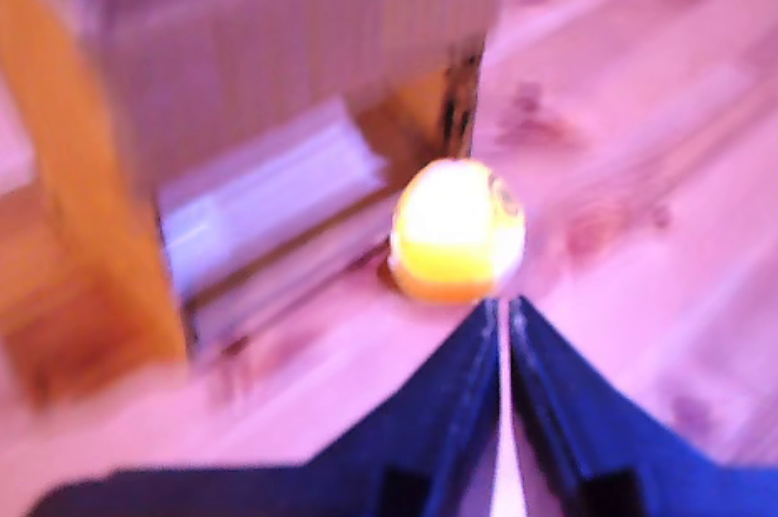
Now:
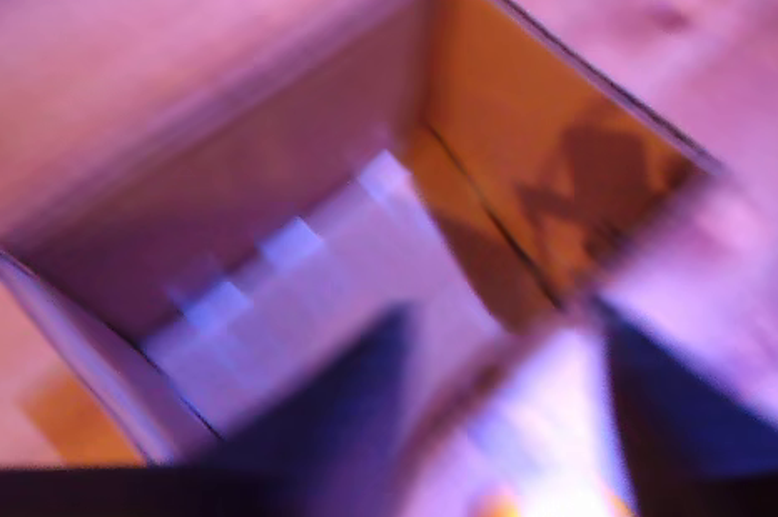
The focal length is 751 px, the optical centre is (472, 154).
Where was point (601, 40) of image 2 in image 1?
out of view
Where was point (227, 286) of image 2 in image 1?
hidden
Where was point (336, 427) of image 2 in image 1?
on the gripper
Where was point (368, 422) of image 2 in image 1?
on the gripper
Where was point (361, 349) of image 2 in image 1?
on the gripper
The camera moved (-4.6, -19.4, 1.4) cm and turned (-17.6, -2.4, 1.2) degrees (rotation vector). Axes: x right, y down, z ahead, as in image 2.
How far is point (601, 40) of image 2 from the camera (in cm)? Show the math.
In image 1: out of view, so can't triangulate
Depth ≈ 41.9 cm
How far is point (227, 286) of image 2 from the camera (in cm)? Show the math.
In image 1: hidden, so can't triangulate
Depth ≈ 32.7 cm
